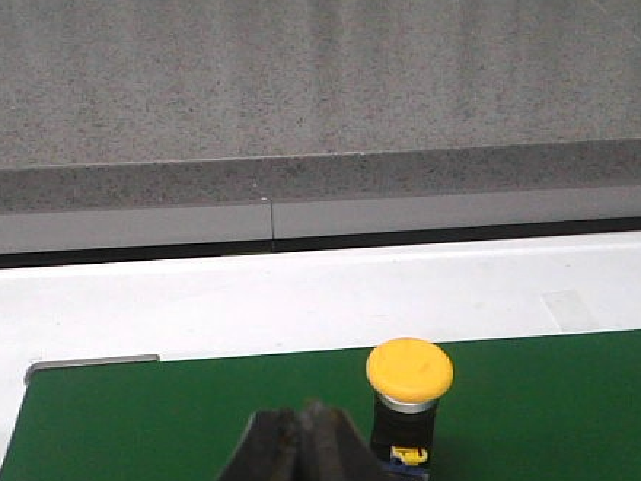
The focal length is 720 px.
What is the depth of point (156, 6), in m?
0.838
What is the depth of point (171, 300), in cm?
57.8
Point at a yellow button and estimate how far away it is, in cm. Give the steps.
Position in the image: (410, 369)
Opposite edges: (366, 370), (452, 370)
Size in pixels = 452 − 366 = 86 px
Real size ≈ 3.9 cm
Distance = focal length × real size ÷ size in pixels = 720 × 3.9 ÷ 86 = 32.7 cm
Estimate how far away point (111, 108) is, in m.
0.634
